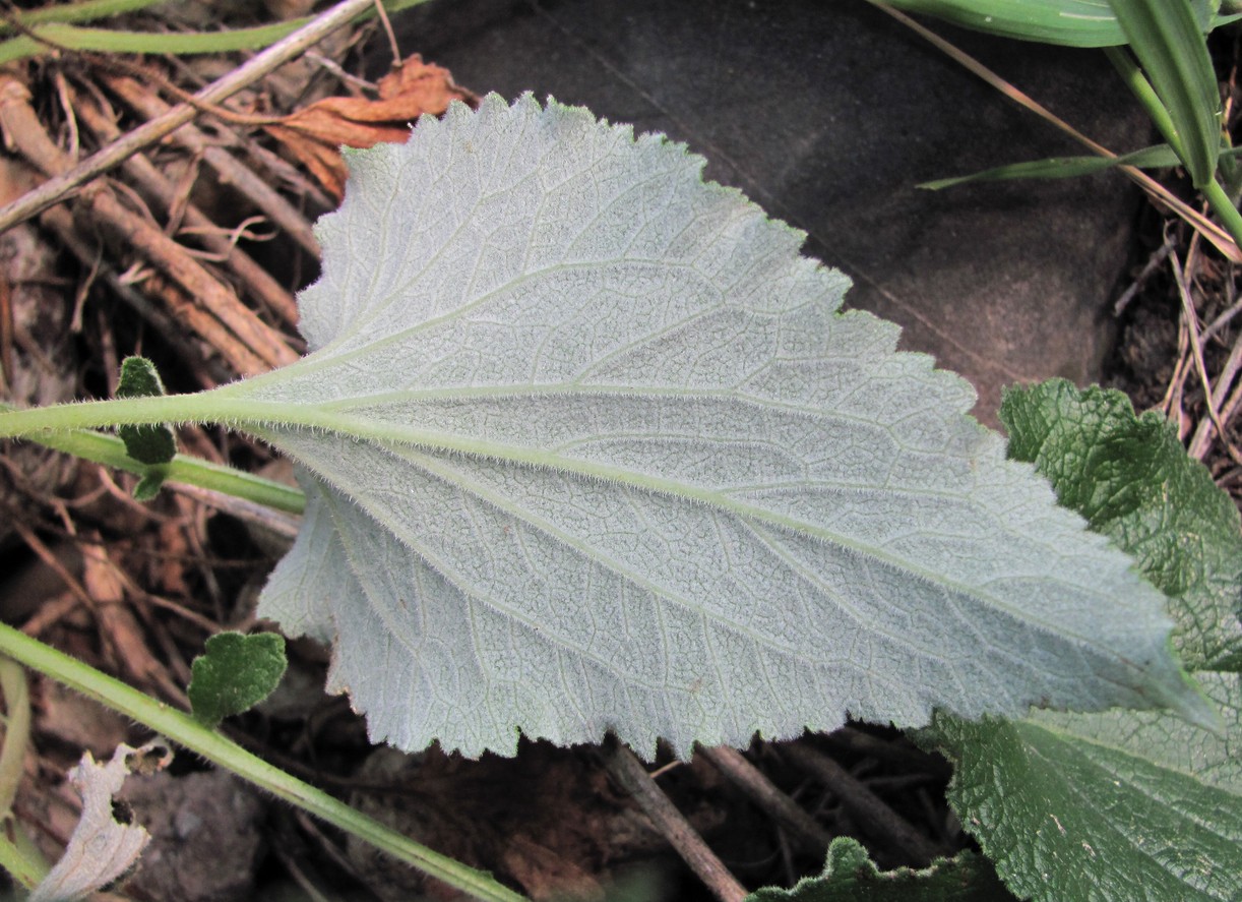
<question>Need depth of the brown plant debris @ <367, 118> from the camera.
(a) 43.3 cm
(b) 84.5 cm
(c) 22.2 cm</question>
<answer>(c) 22.2 cm</answer>
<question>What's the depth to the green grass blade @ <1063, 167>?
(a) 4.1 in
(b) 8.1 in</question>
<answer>(b) 8.1 in</answer>
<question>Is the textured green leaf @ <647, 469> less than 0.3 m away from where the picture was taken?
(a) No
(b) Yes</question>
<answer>(b) Yes</answer>
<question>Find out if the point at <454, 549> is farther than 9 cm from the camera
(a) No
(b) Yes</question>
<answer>(b) Yes</answer>
